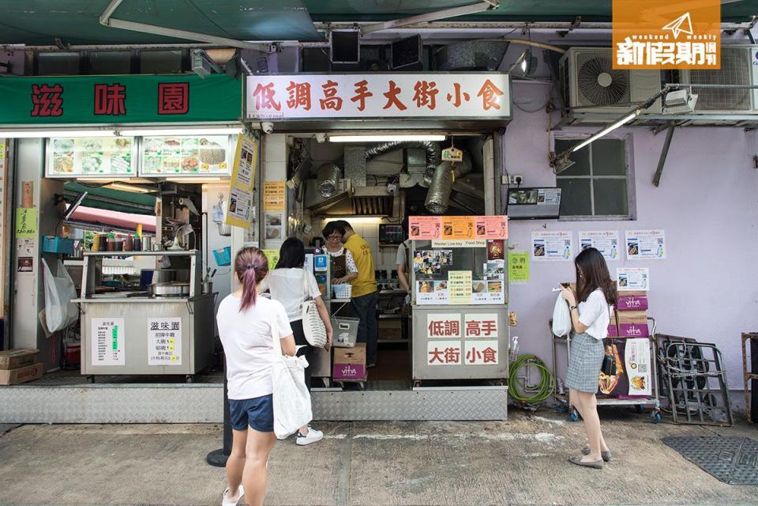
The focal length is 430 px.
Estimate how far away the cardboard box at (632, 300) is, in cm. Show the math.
Edge pixels: (617, 301), (648, 301)
Actual size ~ 35.4 cm
Size in pixels = 648 - 617 = 31 px
Depth = focal length * actual size / size in pixels = 430 * 35.4 / 31 = 491.0 cm
